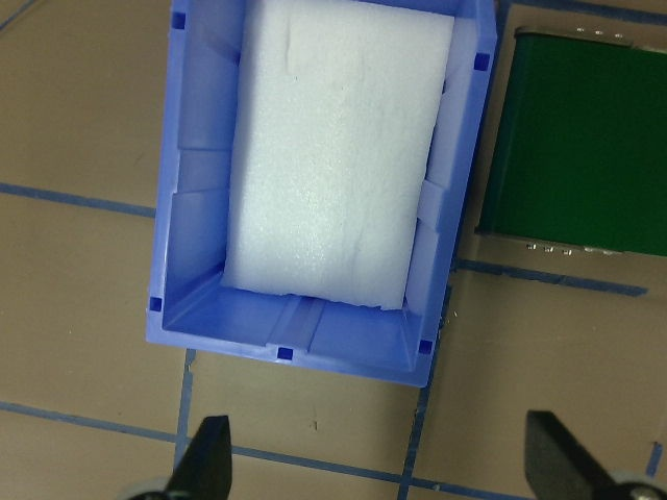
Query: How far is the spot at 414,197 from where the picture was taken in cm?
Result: 42.5
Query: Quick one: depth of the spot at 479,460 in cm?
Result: 49.7
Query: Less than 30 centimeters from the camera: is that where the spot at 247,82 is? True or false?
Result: false
